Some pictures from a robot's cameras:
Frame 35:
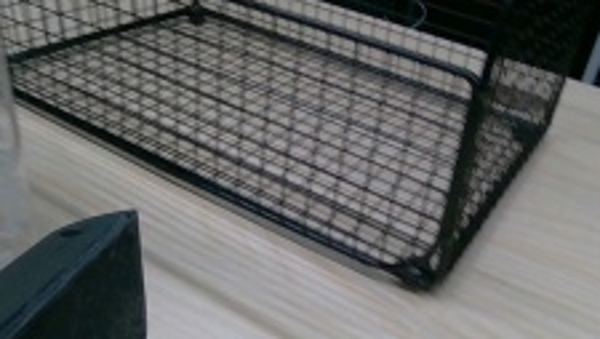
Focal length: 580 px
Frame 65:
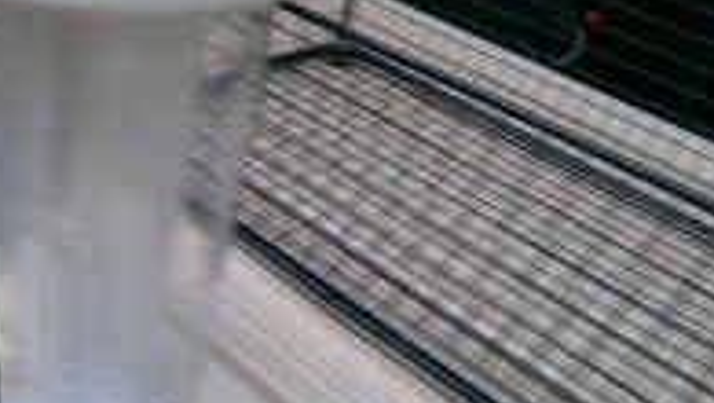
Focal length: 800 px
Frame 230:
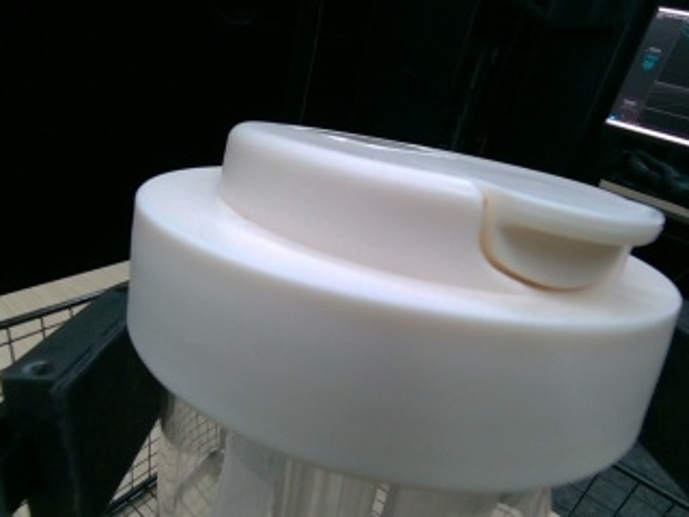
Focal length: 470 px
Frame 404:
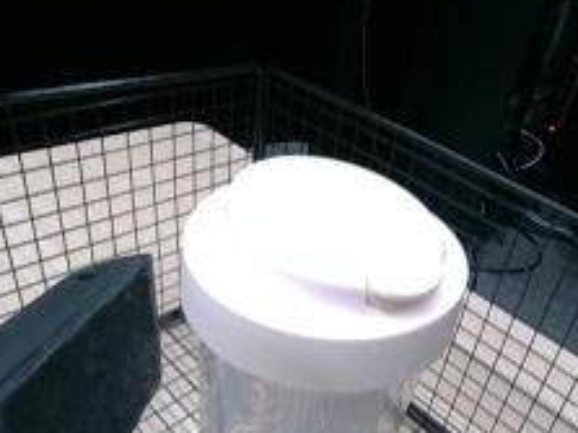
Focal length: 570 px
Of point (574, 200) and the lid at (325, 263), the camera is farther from point (574, 200).
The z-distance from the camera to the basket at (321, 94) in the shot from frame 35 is 41 cm.
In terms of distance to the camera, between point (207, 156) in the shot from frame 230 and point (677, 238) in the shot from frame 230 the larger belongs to point (677, 238) in the shot from frame 230.
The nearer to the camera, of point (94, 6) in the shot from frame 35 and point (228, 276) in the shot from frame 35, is point (228, 276) in the shot from frame 35.
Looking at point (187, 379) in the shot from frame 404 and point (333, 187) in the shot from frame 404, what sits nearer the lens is point (333, 187) in the shot from frame 404.
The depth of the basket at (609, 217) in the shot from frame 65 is 41 cm.
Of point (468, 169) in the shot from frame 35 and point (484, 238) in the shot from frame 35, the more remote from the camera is point (484, 238) in the shot from frame 35.
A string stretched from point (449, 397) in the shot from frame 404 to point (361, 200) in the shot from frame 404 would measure 22 cm.
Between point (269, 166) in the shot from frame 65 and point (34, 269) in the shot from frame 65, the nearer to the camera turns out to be point (34, 269) in the shot from frame 65.
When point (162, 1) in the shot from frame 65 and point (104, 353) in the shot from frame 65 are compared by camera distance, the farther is point (104, 353) in the shot from frame 65.
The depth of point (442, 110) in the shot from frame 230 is 139 cm.
